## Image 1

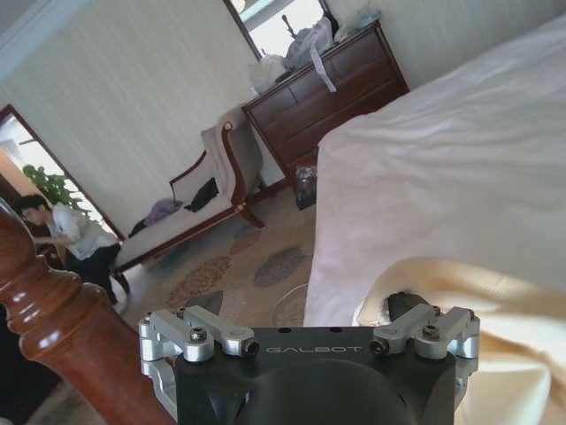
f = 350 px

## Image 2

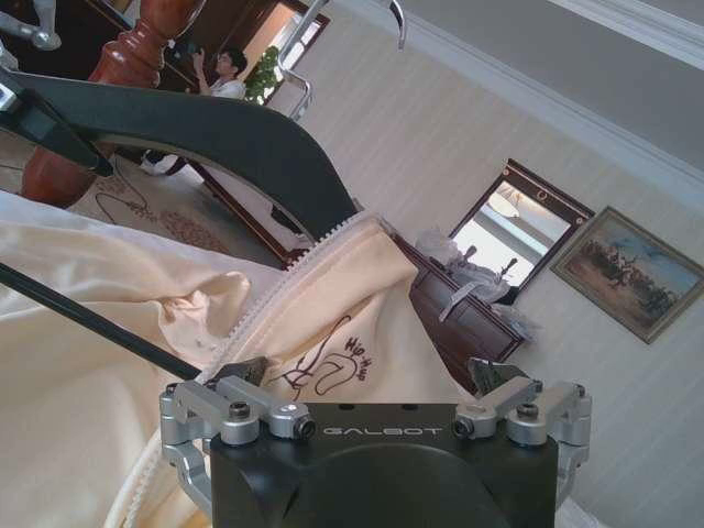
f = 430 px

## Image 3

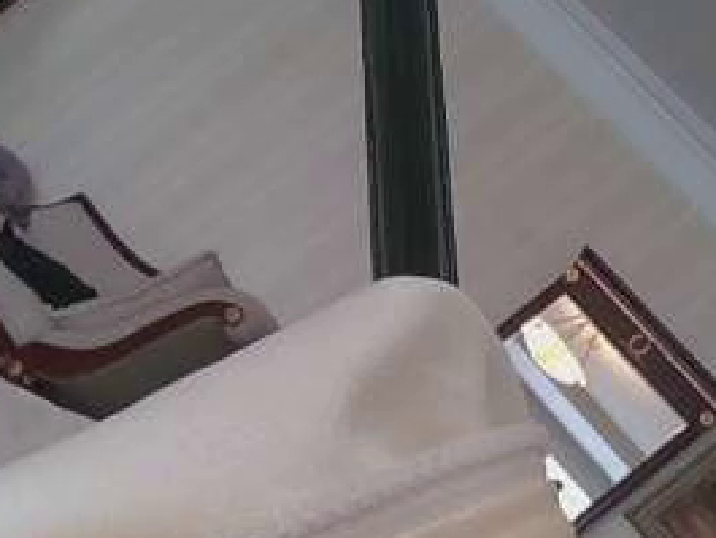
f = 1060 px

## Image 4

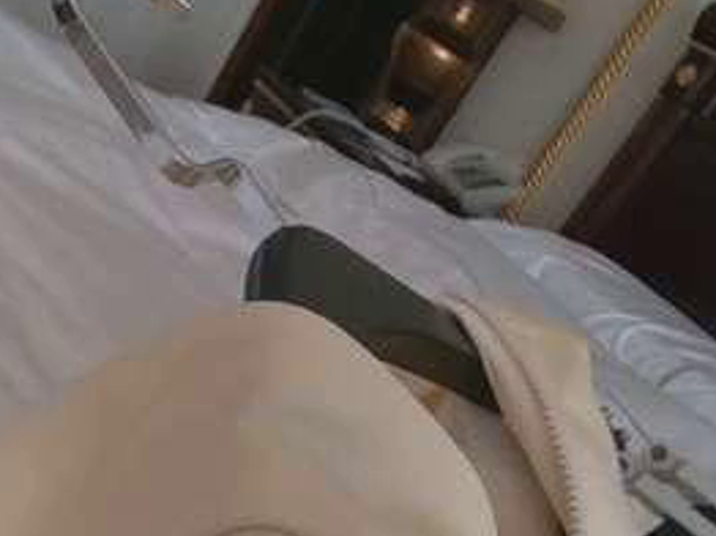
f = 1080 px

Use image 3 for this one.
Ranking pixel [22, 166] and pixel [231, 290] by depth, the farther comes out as pixel [22, 166].
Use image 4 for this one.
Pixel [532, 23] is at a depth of 9.4 ft.
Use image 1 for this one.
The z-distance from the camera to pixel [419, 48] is 9.4 ft.
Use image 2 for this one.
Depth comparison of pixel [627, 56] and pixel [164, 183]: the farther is pixel [164, 183].
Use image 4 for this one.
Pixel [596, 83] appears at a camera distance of 8.6 ft.
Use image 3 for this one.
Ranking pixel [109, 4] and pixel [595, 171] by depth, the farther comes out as pixel [109, 4].
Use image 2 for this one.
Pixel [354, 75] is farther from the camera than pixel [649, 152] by 3.4 ft.
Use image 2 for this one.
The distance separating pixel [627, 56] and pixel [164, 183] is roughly 10.9 ft.
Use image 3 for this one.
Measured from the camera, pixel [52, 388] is 10.0 ft away.
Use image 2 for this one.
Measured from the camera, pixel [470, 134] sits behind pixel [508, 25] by 1.9 ft.
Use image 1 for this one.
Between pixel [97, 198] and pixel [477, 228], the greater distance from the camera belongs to pixel [97, 198].
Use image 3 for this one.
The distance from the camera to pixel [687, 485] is 10.9 ft.
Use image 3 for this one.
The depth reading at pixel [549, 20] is 13.3 ft.
